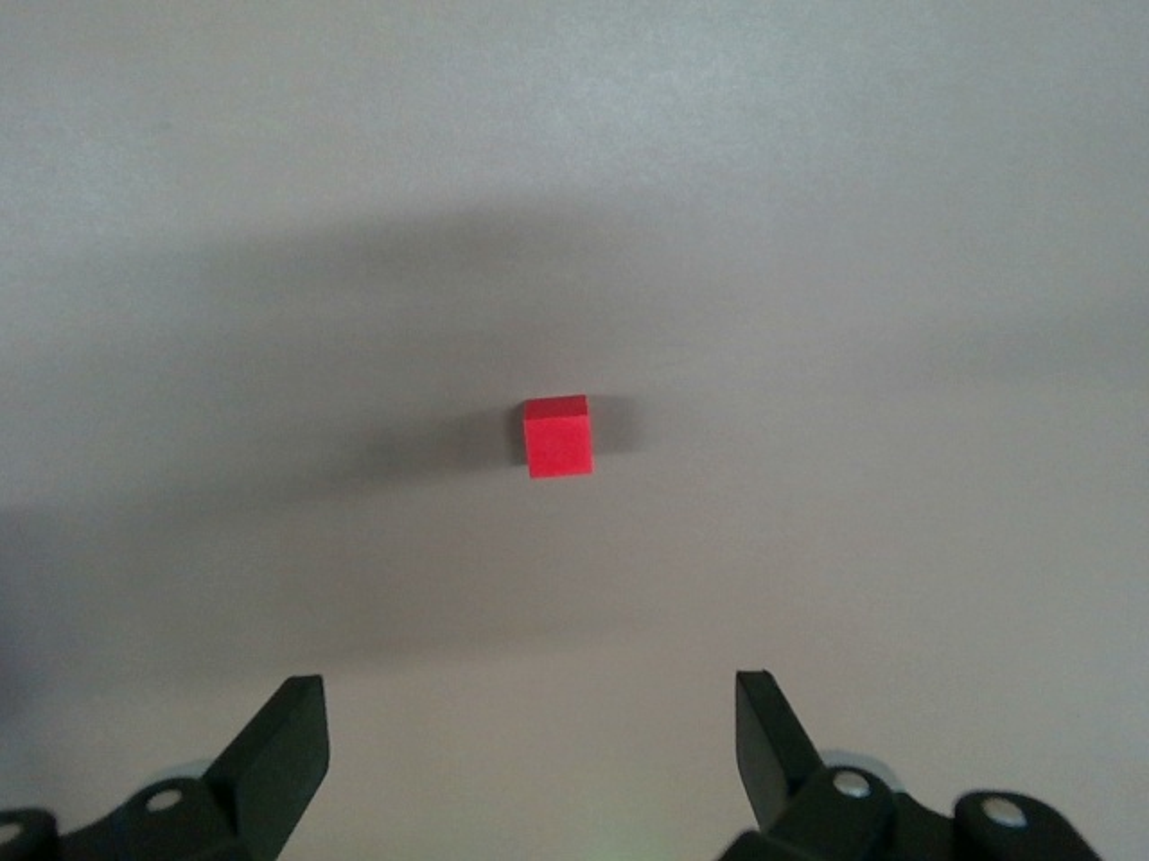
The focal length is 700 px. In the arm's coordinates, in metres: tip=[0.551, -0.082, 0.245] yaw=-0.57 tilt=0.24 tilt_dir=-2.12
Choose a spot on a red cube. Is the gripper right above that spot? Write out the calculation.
Red cube: at (555, 438)
Going straight down, the gripper lands at: (551, 384)
Gap right in the image: about 0.002 m
Gap up in the image: about -0.020 m
Image right, in the arm's axes = (cos(yaw), sin(yaw)) = (cos(-0.57), sin(-0.57)) = (0.842, -0.540)
Image up, in the arm's axes = (-sin(yaw), cos(yaw)) = (0.540, 0.842)
Move = gap right * image right + gap up * image up = 0.002 * (0.842, -0.540) + (-0.020) * (0.540, 0.842) = (-0.009, -0.018) m
Target = tip + move = (0.551, -0.082) + (-0.009, -0.018) = (0.542, -0.100) m
Length of the move = sqrt((-0.009)^2 + (-0.018)^2) = 0.02012 m
Lined up (within 0.02 m)? 0.02012 >= 0.02, so no
